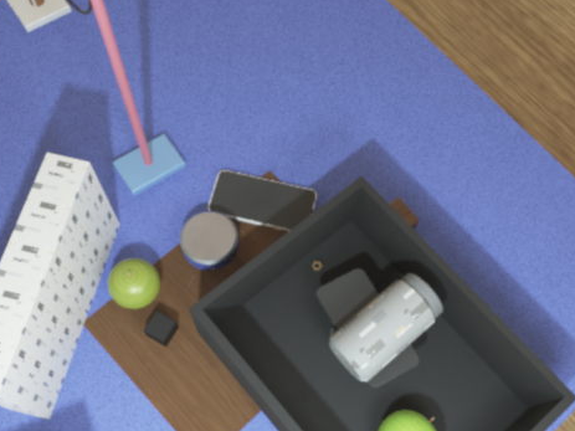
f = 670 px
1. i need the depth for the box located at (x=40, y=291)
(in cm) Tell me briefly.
It's roughly 78.5cm from the lens.
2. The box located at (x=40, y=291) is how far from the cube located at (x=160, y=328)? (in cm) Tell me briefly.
It comes to 19.6cm.
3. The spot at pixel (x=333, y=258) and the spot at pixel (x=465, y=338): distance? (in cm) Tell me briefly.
22.4cm
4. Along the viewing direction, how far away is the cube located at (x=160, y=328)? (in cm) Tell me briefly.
Close to 93.2cm.
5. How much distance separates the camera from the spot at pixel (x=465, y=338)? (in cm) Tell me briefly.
Approximately 96.4cm.
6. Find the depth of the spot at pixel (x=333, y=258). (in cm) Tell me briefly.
I'd say 101.5cm.
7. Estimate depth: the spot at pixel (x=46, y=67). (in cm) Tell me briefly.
Close to 114.1cm.
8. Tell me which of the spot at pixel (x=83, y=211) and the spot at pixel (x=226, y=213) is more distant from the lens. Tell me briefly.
It's the spot at pixel (x=226, y=213).
